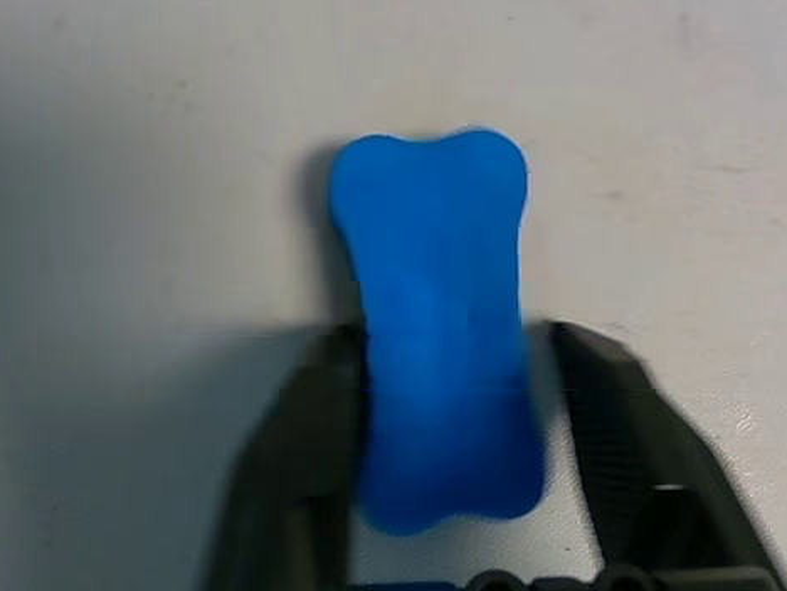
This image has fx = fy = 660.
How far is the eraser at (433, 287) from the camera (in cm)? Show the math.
Actual size ≈ 7.3 cm
Edge pixels: (425, 140), (447, 517)
Size in pixels = √((447 - 425)² + (517 - 140)²) = 378 px
Depth = focal length × actual size / size in pixels = 660 × 7.3 / 378 = 12.7 cm
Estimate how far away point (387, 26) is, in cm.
15.1
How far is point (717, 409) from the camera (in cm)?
15.6
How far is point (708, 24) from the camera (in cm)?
15.9
